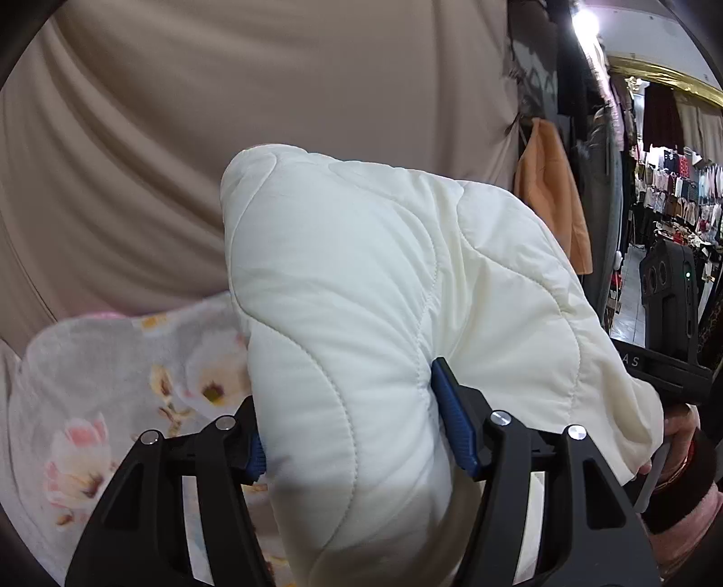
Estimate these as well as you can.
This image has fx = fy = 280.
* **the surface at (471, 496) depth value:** 77 millimeters
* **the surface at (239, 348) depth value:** 414 millimeters
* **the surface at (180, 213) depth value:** 397 millimeters
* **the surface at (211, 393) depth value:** 360 millimeters
